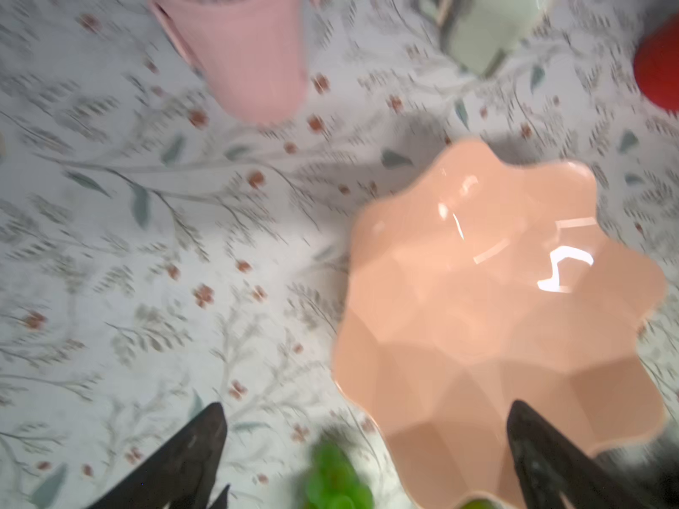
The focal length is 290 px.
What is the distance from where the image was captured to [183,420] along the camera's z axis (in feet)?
0.796

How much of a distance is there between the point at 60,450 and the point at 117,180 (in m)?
0.203

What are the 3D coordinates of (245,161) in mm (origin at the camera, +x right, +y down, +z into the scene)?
(-84, -79, 269)

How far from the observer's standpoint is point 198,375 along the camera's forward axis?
24.7 cm

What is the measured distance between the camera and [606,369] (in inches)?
8.26

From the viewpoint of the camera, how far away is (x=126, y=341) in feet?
0.817

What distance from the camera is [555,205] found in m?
0.216

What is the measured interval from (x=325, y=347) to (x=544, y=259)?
0.204 metres

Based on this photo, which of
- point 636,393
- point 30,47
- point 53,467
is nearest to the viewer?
point 636,393

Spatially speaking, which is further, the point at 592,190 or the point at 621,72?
the point at 621,72

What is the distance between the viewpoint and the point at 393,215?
22.1 cm

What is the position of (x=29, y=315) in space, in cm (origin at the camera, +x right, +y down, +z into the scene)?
(-24.4, 4.5, 25.0)

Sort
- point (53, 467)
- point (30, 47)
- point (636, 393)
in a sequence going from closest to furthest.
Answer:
point (636, 393) → point (53, 467) → point (30, 47)

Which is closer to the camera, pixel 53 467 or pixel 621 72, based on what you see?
pixel 53 467

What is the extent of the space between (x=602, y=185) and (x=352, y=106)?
269 mm

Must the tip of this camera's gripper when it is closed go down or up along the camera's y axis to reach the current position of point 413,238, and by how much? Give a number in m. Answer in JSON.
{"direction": "up", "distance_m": 0.064}

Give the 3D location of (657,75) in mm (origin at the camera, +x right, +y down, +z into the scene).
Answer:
(335, -176, 272)

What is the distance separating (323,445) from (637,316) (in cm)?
27.1

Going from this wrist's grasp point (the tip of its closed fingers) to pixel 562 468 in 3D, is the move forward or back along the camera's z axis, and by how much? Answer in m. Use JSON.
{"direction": "back", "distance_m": 0.029}

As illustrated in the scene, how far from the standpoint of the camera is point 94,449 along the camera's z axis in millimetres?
239

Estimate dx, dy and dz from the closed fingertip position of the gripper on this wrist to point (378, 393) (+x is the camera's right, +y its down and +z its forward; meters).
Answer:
(0.021, 0.044, 0.113)

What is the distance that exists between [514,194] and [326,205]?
0.162 metres

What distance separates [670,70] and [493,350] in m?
0.323

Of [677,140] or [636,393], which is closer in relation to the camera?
[636,393]

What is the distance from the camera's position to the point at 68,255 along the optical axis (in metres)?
0.256

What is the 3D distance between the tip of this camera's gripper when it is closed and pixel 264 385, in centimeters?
17.6

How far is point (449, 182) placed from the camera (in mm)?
226
